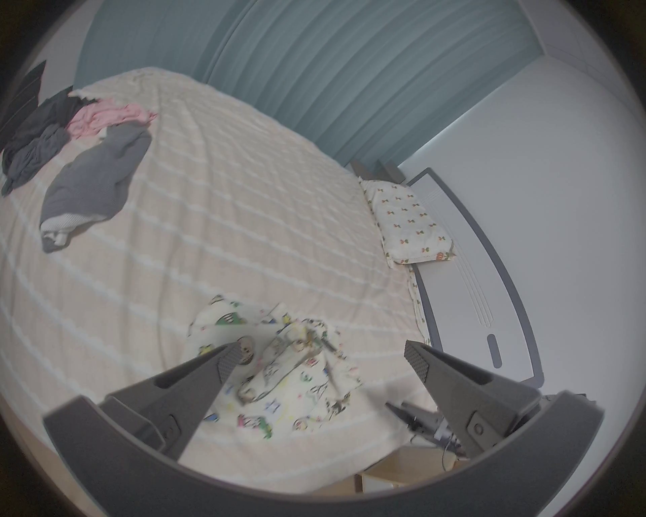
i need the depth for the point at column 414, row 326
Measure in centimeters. Approx. 66cm
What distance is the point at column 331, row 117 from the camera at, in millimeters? Approx. 1098mm
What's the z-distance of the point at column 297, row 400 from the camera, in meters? Approx. 0.23m
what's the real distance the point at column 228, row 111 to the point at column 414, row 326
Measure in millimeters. Approx. 1256mm
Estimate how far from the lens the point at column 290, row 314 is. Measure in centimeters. Approx. 34cm
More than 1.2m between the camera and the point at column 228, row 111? No
